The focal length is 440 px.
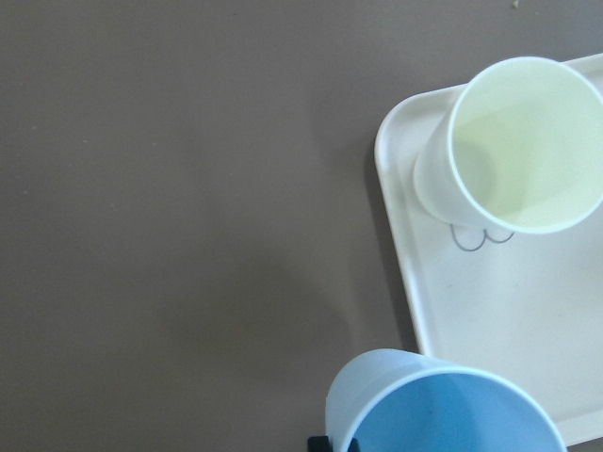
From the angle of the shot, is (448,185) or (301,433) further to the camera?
(301,433)

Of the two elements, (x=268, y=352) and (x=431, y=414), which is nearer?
(x=431, y=414)

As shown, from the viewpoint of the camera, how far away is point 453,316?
266 millimetres

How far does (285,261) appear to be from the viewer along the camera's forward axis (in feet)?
0.870

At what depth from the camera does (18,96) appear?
0.264 metres

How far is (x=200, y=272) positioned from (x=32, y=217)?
104mm

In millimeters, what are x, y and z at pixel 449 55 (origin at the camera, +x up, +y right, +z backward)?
(111, 95, -280)

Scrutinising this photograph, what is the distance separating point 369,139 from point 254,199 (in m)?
0.081

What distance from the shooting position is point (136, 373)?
0.841 feet

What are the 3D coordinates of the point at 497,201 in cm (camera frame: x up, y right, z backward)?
(1.7, 11.8, -26.5)

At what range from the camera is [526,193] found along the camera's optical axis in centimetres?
24.3

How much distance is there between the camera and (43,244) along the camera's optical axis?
25.9 centimetres

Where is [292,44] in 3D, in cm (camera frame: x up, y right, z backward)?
(11.5, -0.6, -27.5)

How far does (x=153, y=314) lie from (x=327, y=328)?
0.104 meters

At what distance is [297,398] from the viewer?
0.854 ft

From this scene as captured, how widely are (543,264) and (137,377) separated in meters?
0.255

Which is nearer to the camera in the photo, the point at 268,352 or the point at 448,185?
the point at 448,185

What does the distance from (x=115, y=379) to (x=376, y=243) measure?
6.85 inches

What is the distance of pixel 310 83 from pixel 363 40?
0.044 metres

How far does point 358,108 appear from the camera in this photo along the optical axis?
274 mm

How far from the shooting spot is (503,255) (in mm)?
271
